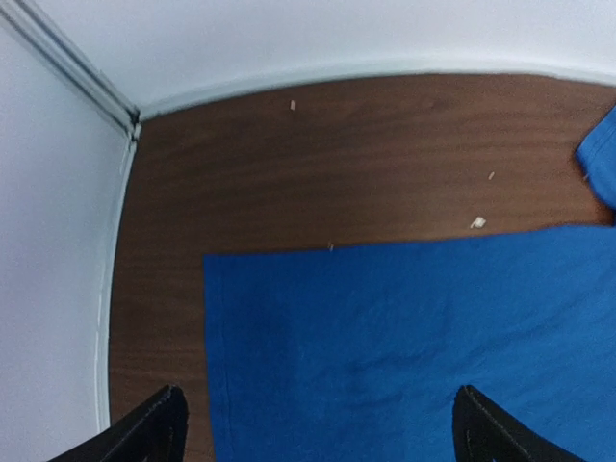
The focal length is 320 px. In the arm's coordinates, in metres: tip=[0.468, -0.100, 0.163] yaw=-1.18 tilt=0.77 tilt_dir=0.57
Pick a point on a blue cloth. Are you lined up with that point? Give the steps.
Blue cloth: at (343, 350)
Where the gripper would land if lowered straight down: (352, 373)
Offset right in the picture ≈ -0.007 m
Offset up in the picture ≈ 0.018 m
Picture right, in the arm's axes = (cos(yaw), sin(yaw)) = (cos(-1.18), sin(-1.18)) = (0.381, -0.925)
Picture up, in the arm's axes = (-sin(yaw), cos(yaw)) = (0.925, 0.381)
Move = offset right × picture right + offset up × picture up = -0.007 × (0.381, -0.925) + 0.018 × (0.925, 0.381) = (0.014, 0.013) m
Goal = tip + move = (0.468, -0.100) + (0.014, 0.013) = (0.482, -0.087) m
Length of the move = √(0.014² + 0.013²) = 0.019 m
Lined up (within 0.02 m)? 0.019 < 0.02, so yes
